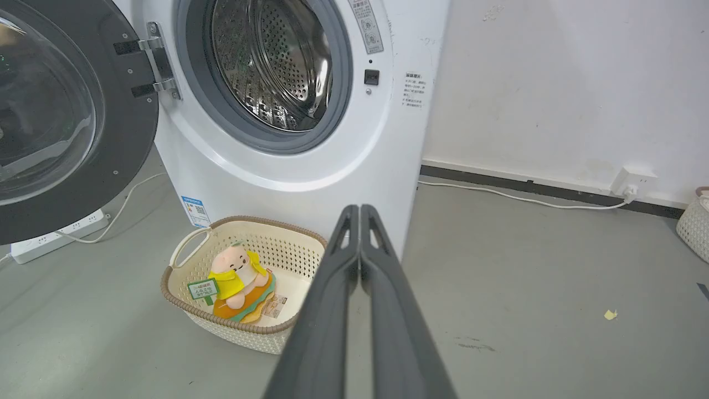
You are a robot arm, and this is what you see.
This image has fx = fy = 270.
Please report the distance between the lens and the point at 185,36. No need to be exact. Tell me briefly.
In this image, the depth of the point at 185,36 is roughly 19 inches.

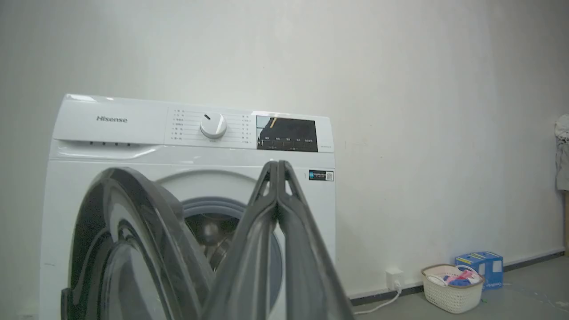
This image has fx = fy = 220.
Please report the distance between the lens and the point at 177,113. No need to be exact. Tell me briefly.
In this image, the depth of the point at 177,113 is roughly 18 inches.

